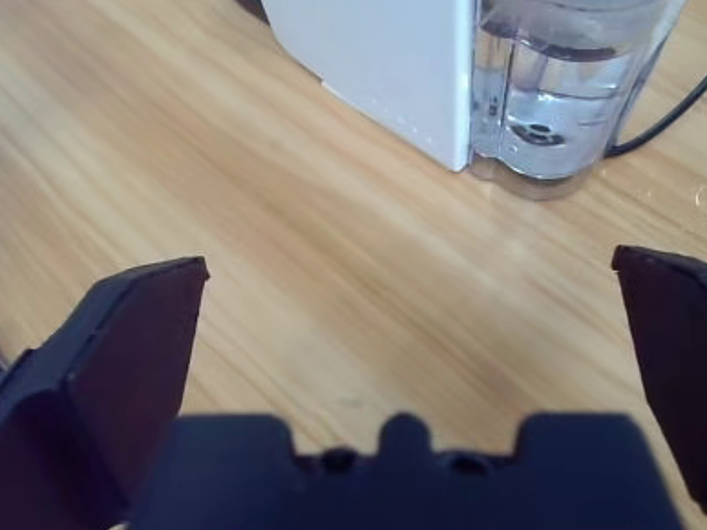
How far away from the viewer does the spot at (696, 395) sit? A rough figure will do.
8 cm
Compute the depth of the spot at (10, 79) in camera coordinates. A rough figure will do.
45 cm
The spot at (355, 377) — depth? A rough figure will do.
30 cm
What's the range from the camera to the spot at (556, 200)? A rough figure will do.
33 cm
In this picture, how far from the camera is the spot at (569, 46)? A rough figure will do.
22 cm
is the spot at (704, 128) closer than 15 cm to the camera
No
Estimate depth: the spot at (240, 218). A rough figure will do.
36 cm
How far apart, point to point, are the spot at (556, 200) and the spot at (569, 46)? A rough figure will do.
12 cm
